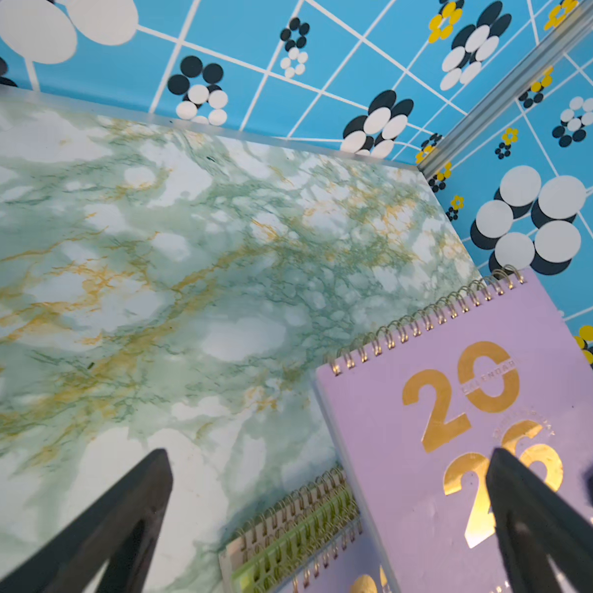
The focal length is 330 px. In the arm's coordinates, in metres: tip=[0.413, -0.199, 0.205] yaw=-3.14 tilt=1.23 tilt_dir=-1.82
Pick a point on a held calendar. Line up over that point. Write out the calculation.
Held calendar: pixel (475, 406)
Spot straight below the gripper: (157, 522)
Offset right in the picture ≈ 0.116 m
Offset up in the picture ≈ 0.044 m
Picture right, in the arm's axes = (cos(yaw), sin(yaw)) = (cos(-3.14), sin(-3.14)) = (-1.000, -0.002)
Picture up, in the arm's axes = (-sin(yaw), cos(yaw)) = (0.002, -1.000)
Move = offset right × picture right + offset up × picture up = 0.116 × (-1.000, -0.002) + 0.044 × (0.002, -1.000) = (-0.116, -0.044) m
Goal = tip + move = (0.413, -0.199) + (-0.116, -0.044) = (0.297, -0.243) m
Distance to move = √((-0.116)² + (-0.044)²) = 0.124 m
Lined up before moving (within 0.02 m)? 0.124 ≥ 0.02, so no
